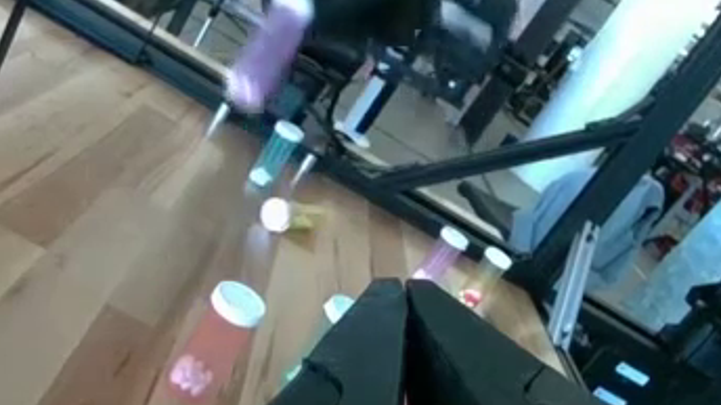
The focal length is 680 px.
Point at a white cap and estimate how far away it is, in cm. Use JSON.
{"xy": [237, 303], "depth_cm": 33.1}
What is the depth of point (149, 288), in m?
0.41
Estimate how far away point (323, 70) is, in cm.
72.7
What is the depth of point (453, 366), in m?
0.08
